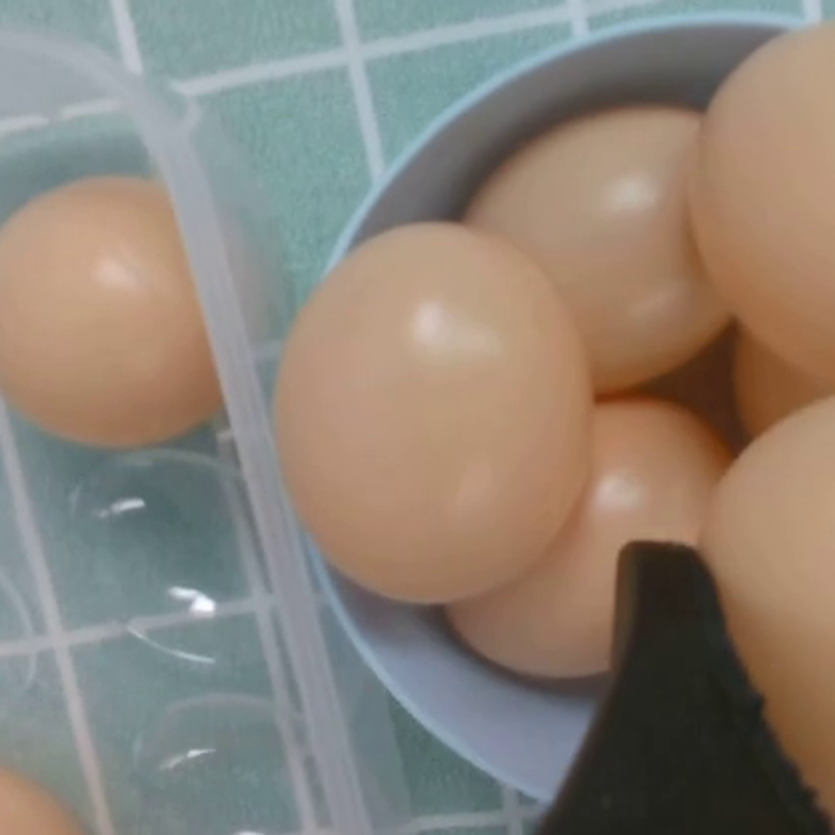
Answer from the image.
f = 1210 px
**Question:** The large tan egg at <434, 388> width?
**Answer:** about 43 mm

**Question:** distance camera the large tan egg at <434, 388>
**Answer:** about 154 mm

